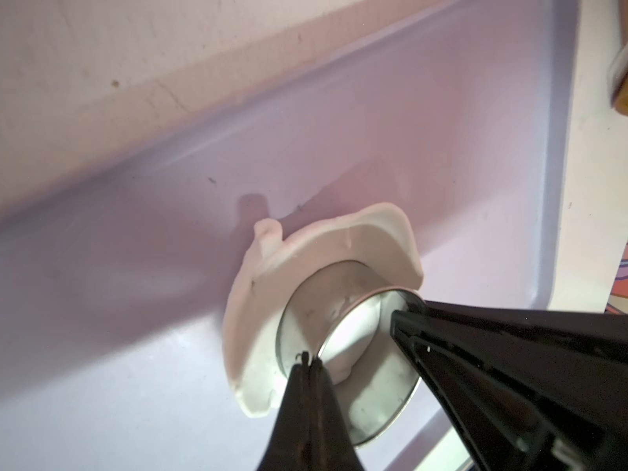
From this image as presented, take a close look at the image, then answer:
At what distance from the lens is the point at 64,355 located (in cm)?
8.2

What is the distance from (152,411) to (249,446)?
0.181 ft

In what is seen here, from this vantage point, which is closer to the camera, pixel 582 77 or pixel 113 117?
pixel 113 117

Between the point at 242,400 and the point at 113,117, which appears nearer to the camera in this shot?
the point at 113,117

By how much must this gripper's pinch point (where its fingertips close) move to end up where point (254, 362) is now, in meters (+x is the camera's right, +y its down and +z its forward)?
(-0.022, 0.001, 0.015)

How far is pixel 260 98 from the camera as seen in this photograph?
0.09 metres

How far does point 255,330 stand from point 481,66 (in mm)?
160

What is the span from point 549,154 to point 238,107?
0.714 ft

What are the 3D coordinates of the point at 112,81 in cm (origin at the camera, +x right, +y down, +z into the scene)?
(-5.5, -3.9, 6.9)

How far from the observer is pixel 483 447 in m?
0.10

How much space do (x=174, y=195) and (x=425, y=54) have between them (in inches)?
4.55

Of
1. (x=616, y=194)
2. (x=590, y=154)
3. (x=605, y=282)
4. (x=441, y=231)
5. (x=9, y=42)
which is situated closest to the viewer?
(x=9, y=42)

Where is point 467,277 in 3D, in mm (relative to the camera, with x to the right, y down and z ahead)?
(104, 26, 183)

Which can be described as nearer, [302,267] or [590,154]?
[302,267]

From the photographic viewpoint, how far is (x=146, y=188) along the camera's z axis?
80mm

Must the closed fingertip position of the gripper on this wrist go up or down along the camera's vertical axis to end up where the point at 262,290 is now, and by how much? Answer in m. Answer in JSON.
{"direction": "up", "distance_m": 0.029}

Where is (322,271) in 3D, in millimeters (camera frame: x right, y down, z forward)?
(4, 14, 113)

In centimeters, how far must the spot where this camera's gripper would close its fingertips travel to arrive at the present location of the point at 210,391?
4.6

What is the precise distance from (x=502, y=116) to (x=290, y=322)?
158 mm

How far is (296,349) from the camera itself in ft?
0.35

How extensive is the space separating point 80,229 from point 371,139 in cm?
10.7

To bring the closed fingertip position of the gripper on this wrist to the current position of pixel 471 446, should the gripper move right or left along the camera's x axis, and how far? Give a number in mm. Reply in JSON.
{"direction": "right", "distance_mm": 62}

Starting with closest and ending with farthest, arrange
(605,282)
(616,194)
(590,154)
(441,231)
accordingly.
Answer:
(441,231) < (590,154) < (616,194) < (605,282)

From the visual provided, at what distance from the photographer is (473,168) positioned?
0.15 meters

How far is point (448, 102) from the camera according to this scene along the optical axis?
0.424 ft

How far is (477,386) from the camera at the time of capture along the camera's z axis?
0.10 metres

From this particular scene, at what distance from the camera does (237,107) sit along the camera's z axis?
85mm
